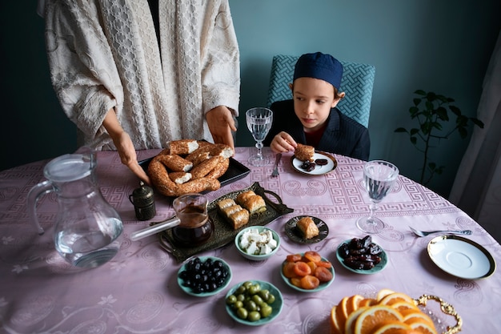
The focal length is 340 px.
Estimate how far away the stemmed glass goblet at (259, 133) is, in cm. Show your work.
Endpoints: (259, 107), (259, 166)
Real span ≈ 25.9 cm
Apparent span = 166 - 107 = 59 px
Distance from the camera = focal length · real span / apparent span = 340 · 25.9 / 59 = 149.3 cm
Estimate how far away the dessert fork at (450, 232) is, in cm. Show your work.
Endpoints: (410, 230), (472, 234)
Real span ≈ 19.4 cm
Apparent span = √((472 - 410)² + (234 - 230)²) = 62 px
Distance from the camera = focal length · real span / apparent span = 340 · 19.4 / 62 = 106.4 cm
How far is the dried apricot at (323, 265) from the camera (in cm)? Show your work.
Endpoints: (316, 263), (331, 266)
Real span ≈ 4.2 cm
Apparent span = √((331 - 316)² + (266 - 263)²) = 15 px
Distance from the camera = focal length · real span / apparent span = 340 · 4.2 / 15 = 95.2 cm
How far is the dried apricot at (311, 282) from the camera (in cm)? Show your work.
Endpoints: (299, 282), (319, 282)
Real span ≈ 5.2 cm
Apparent span = 319 - 299 = 20 px
Distance from the camera = focal length · real span / apparent span = 340 · 5.2 / 20 = 88.4 cm
